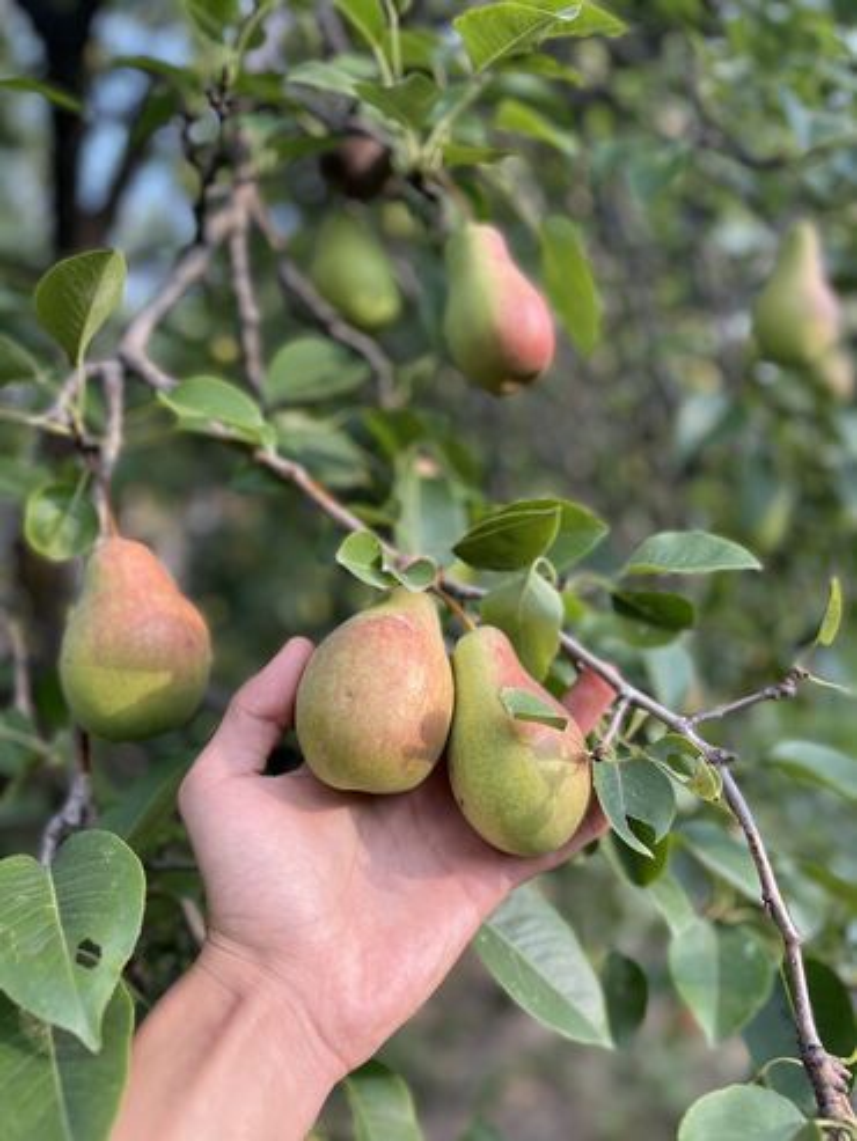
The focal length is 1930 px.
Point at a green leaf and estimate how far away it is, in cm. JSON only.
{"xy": [545, 968], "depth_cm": 75.8}
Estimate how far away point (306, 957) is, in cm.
68.7
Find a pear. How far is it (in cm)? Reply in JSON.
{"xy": [513, 755], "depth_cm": 66.4}
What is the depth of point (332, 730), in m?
0.664
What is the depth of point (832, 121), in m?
1.033
